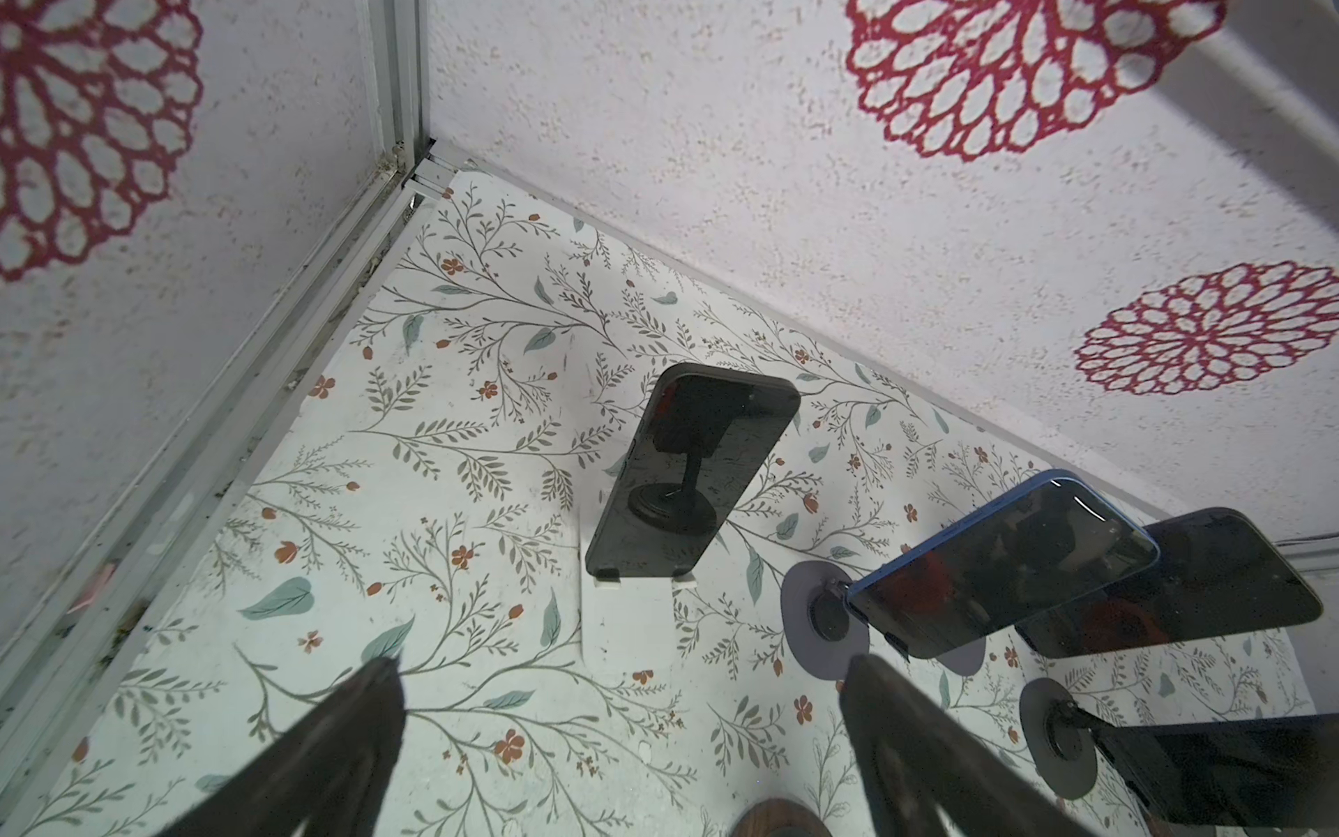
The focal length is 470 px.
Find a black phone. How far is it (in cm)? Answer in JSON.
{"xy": [1183, 612], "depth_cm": 29.6}
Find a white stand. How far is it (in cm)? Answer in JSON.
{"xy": [630, 605], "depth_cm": 31.0}
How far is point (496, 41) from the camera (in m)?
0.36
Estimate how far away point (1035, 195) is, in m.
0.36
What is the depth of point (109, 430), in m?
0.26
